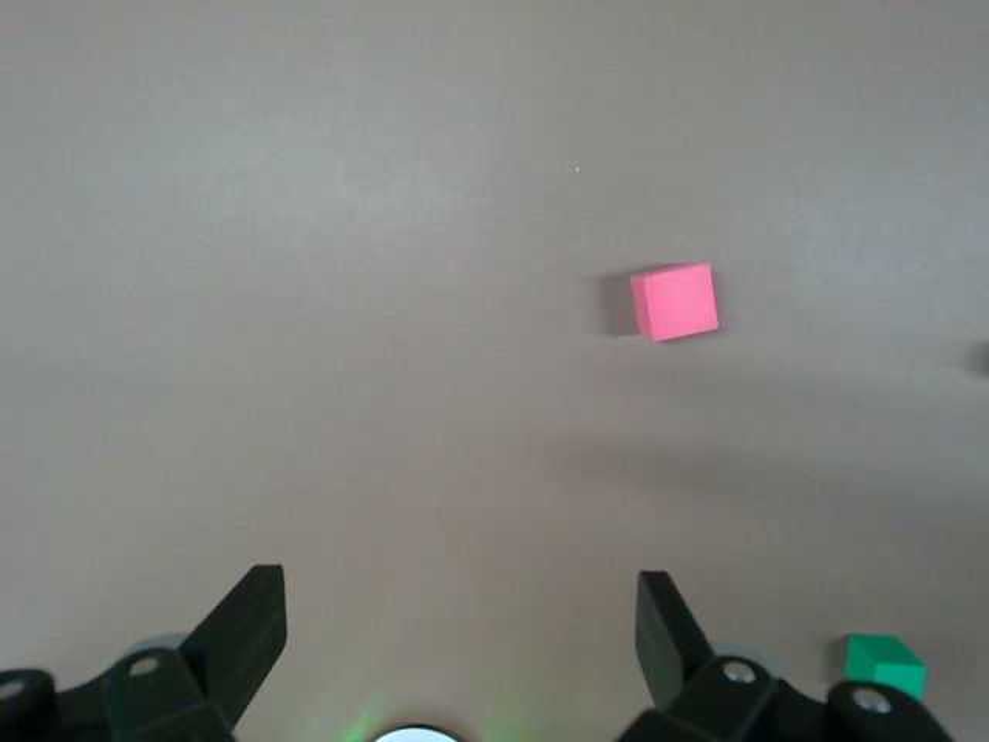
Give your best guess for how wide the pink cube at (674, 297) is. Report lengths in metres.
0.067 m
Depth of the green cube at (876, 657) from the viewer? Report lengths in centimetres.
61.2 cm
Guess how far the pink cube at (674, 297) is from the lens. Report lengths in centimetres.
53.2 cm
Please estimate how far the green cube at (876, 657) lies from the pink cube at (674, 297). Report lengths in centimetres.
43.7 cm
